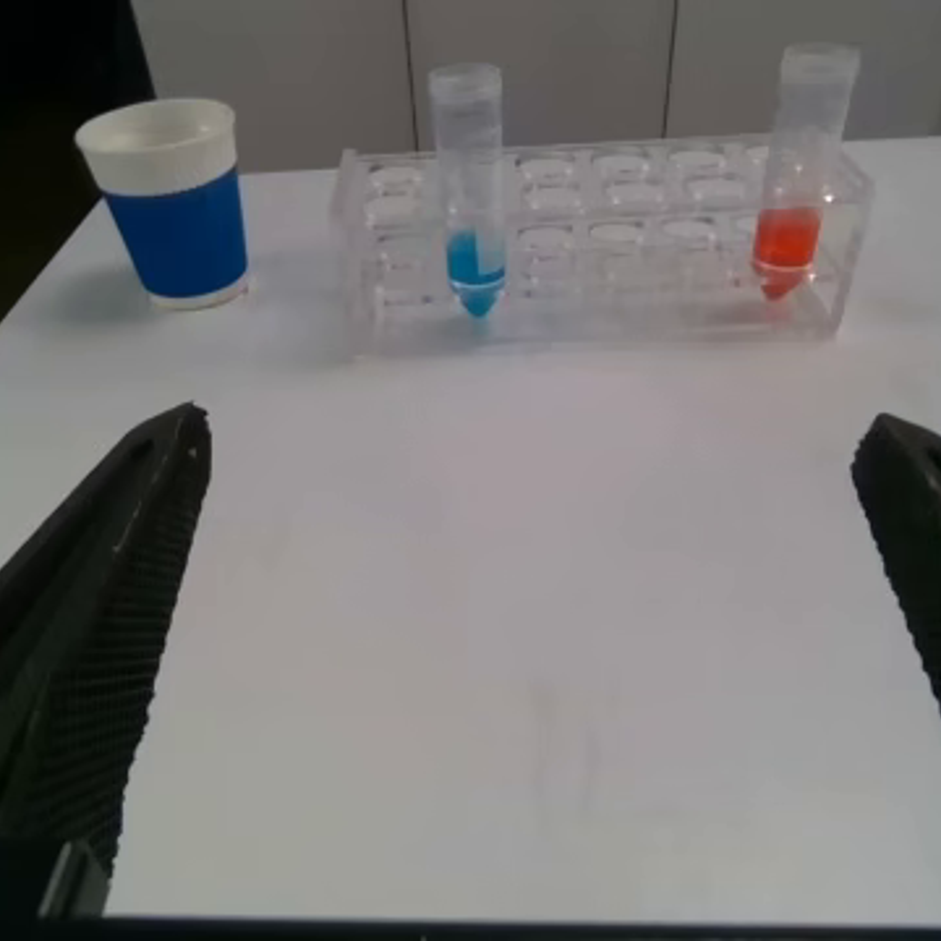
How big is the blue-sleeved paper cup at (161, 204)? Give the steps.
Physical span: about 10.6 cm
Edge pixels: (153, 103), (171, 307)
Span in the image = sqrt((171 - 153)^2 + (307 - 103)^2) = 205 px
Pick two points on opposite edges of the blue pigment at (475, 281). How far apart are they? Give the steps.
Physical span: about 3.9 cm
Edge pixels: (475, 233), (475, 314)
Span in the image = 314 - 233 = 81 px
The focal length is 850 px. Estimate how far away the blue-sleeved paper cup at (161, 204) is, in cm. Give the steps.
Distance = focal length * physical span / span in the image = 850 * 10.6 / 205 = 44.0 cm
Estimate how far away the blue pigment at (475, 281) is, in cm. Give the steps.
Distance = focal length * physical span / span in the image = 850 * 3.9 / 81 = 40.9 cm
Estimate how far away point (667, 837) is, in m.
0.230
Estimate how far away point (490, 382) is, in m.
0.395
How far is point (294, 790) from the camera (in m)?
0.247
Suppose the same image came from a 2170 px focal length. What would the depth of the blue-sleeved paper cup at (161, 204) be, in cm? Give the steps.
Distance = focal length * physical span / span in the image = 2170 * 10.6 / 205 = 112.2 cm
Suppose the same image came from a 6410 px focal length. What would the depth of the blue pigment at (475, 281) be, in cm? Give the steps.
Distance = focal length * physical span / span in the image = 6410 * 3.9 / 81 = 308.6 cm
